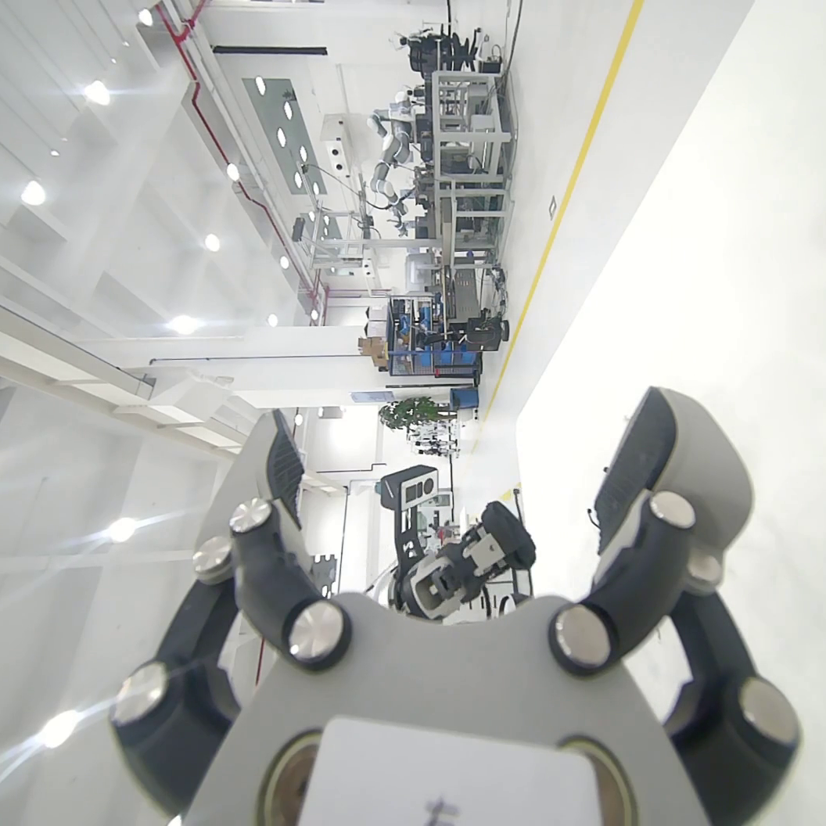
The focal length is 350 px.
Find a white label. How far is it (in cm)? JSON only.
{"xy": [375, 773], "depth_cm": 4.4}
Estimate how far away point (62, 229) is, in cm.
380.9
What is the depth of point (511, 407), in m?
3.843
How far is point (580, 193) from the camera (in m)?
2.077
